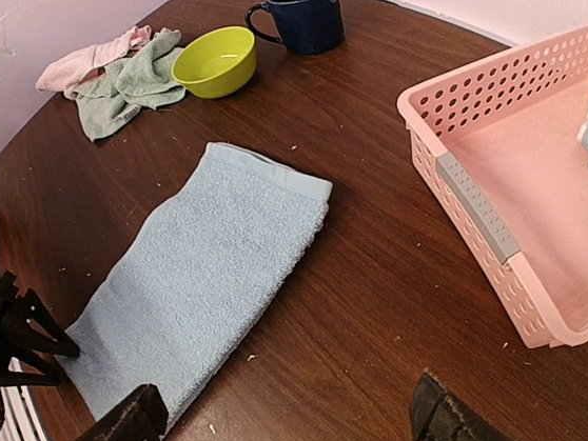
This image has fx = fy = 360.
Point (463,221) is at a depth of 25.0 centimetres.
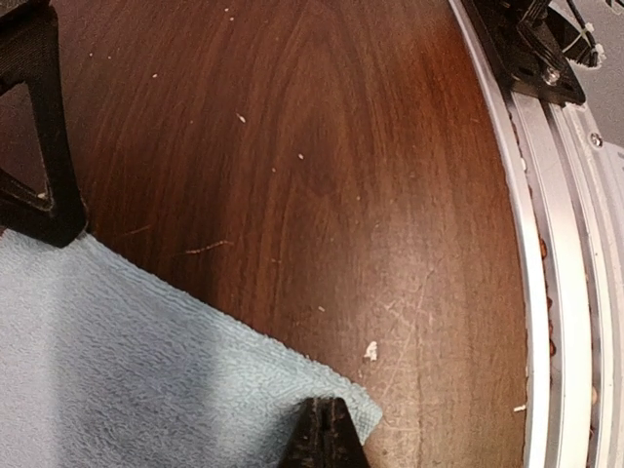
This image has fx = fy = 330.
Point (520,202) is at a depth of 13.0 centimetres.
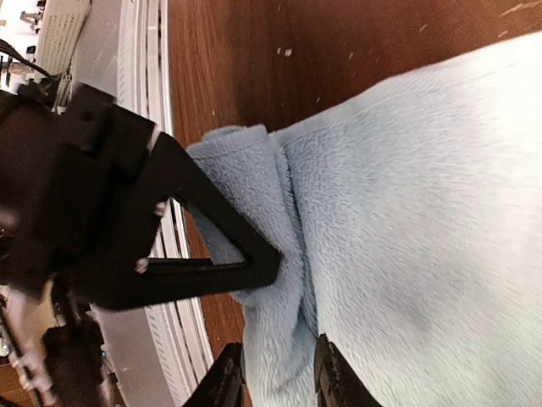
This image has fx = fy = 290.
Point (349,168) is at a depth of 12.7 centimetres.
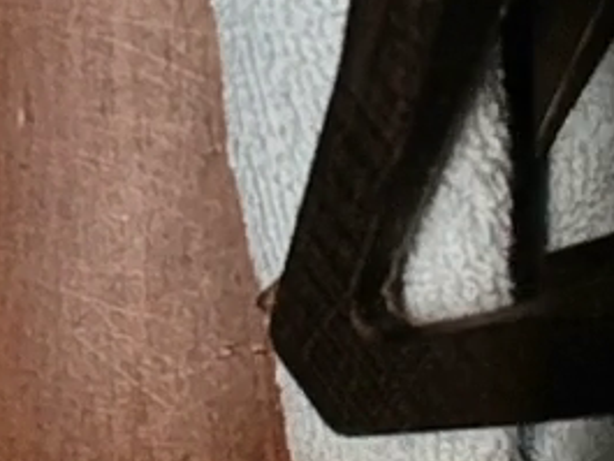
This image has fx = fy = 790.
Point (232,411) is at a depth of 11.8 centimetres.
